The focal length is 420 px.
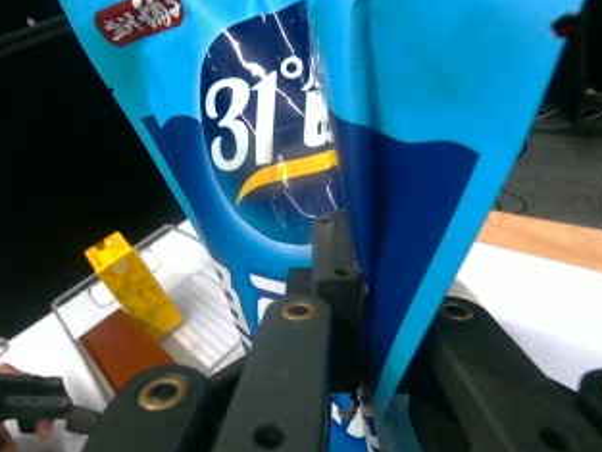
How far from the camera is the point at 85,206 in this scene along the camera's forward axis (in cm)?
119.8

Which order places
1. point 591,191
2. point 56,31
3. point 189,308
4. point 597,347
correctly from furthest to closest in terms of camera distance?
point 591,191
point 56,31
point 189,308
point 597,347

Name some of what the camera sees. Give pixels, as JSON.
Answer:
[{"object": "bag", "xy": [308, 112]}]

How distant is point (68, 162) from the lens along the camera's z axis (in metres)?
1.14

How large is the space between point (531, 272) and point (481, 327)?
346 millimetres

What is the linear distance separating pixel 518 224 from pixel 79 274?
1.19 meters

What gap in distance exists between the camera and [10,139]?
1063 millimetres

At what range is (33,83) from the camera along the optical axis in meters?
1.05

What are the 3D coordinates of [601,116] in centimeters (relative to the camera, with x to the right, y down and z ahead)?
(125.4, -45.8, 170.4)

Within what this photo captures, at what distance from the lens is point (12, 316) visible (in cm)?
117.2

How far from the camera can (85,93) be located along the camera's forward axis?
1120mm

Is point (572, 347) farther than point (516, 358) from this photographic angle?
Yes

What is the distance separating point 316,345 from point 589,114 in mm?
2022

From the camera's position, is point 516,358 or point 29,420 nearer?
point 516,358

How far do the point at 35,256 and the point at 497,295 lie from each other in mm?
1207

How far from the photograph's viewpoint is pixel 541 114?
185.0cm

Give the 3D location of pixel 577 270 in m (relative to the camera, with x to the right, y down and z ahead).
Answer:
(0.238, 0.038, 0.351)

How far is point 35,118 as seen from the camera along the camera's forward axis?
1077mm
